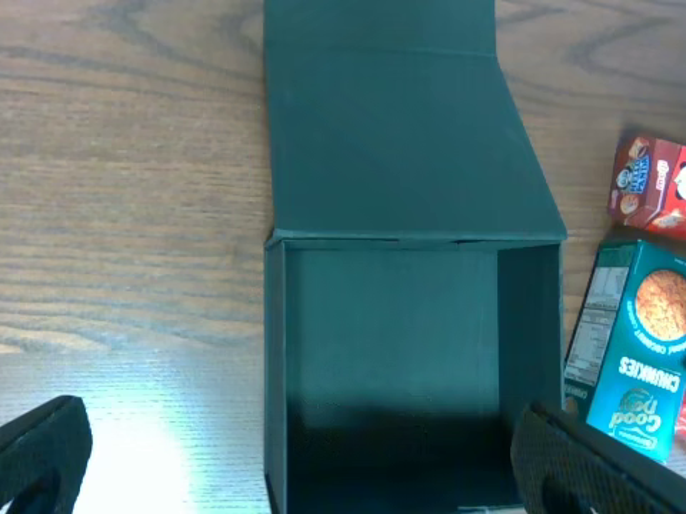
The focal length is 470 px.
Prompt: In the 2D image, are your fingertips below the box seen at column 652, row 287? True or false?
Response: true

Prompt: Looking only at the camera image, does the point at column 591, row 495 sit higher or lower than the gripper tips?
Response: lower

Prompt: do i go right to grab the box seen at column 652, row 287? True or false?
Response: true

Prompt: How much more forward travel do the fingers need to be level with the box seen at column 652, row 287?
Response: 24.9 cm

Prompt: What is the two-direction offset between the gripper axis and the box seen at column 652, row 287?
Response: 28.3 cm right and 11.0 cm down

